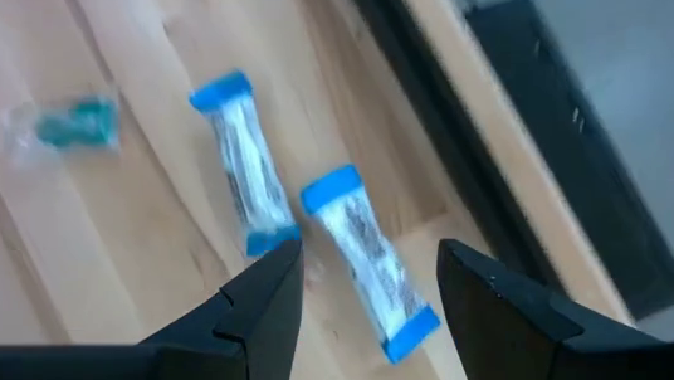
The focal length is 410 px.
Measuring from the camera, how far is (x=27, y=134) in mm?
236

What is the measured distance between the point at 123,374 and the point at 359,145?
182mm

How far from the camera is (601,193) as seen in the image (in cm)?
51.5

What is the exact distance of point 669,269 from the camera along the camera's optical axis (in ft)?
1.677

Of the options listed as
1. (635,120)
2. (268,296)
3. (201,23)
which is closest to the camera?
(268,296)

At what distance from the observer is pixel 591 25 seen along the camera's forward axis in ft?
3.154

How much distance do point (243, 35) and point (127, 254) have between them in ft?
0.445

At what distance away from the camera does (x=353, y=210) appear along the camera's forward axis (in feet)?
0.654

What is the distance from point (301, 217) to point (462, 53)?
0.374 ft

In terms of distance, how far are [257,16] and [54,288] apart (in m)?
0.190

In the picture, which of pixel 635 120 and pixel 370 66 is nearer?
pixel 370 66

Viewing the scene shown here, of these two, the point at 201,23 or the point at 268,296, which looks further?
the point at 201,23

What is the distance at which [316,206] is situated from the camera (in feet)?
0.644

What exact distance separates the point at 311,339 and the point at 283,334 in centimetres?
14.0

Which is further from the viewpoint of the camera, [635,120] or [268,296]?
[635,120]

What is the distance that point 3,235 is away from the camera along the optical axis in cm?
23.7

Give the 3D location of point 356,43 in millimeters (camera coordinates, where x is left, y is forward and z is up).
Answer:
(-10, 212, 76)

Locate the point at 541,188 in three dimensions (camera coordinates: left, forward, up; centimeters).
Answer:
(-9.8, 19.4, 0.1)

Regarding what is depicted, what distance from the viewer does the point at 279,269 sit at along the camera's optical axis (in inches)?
3.38

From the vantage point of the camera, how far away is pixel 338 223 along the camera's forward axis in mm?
196

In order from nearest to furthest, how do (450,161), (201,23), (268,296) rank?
(268,296), (450,161), (201,23)

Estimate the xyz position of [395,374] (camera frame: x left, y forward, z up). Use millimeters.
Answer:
(-30, 208, -94)

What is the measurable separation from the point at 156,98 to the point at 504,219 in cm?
19.2
